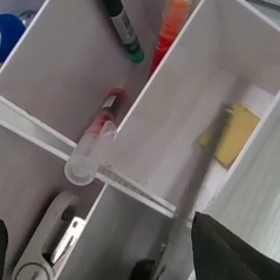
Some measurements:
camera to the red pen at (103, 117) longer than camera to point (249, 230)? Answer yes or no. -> no
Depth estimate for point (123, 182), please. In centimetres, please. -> It's about 19.8 centimetres away.
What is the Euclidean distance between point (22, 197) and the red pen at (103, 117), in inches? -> I get 2.5 inches.
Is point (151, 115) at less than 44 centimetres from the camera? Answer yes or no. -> yes
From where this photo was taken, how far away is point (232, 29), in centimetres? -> 23.3 centimetres, roughly.
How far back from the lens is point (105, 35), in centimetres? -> Roughly 25.0 centimetres.
